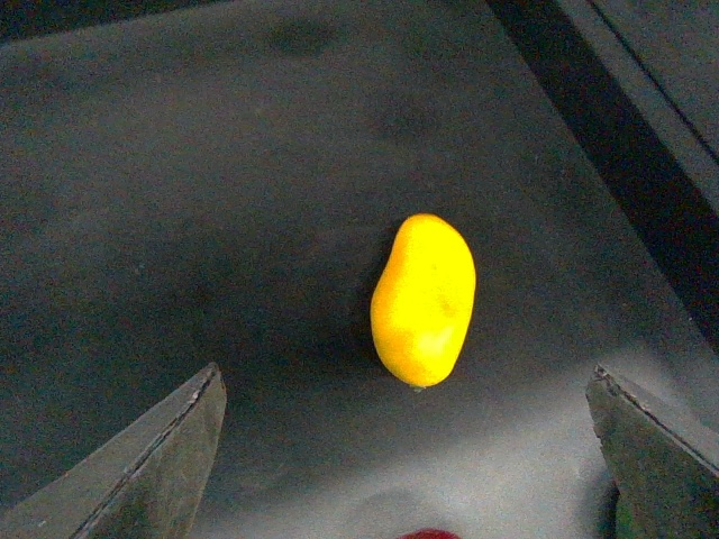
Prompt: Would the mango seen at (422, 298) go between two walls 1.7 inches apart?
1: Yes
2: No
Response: 2: No

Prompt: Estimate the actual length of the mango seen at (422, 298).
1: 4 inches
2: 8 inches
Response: 1: 4 inches

